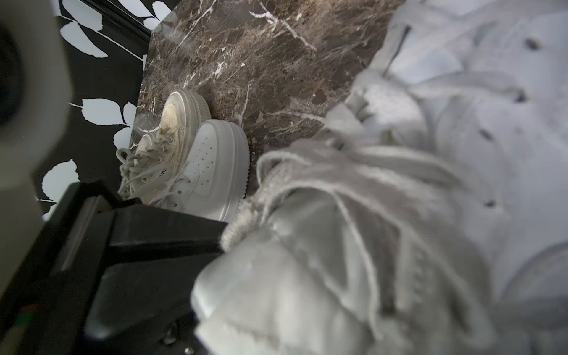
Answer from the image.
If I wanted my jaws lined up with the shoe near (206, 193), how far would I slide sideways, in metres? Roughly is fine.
left 0.08 metres
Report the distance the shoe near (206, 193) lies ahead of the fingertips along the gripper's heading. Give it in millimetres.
126 millimetres
